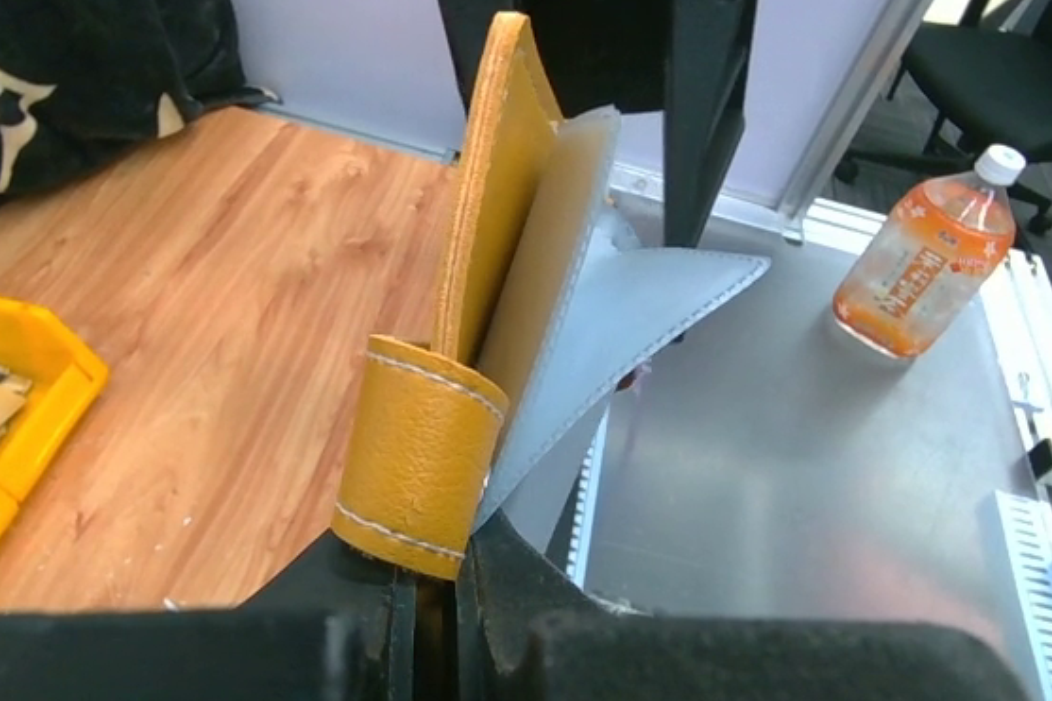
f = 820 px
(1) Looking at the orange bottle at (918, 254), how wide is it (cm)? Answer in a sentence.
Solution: The real-world width of the orange bottle at (918, 254) is close to 9.6cm.
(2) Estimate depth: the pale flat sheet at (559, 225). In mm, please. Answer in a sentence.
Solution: The pale flat sheet at (559, 225) sits 111mm from the camera.
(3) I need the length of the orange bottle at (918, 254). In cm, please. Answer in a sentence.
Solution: Judging from the image, the orange bottle at (918, 254) is about 20.0cm long.
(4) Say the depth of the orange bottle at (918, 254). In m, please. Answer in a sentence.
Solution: The estimated depth of the orange bottle at (918, 254) from the camera is 0.695m.
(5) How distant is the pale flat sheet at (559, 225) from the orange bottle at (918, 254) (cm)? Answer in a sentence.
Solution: The distance from the orange bottle at (918, 254) to the pale flat sheet at (559, 225) is 70.8cm.
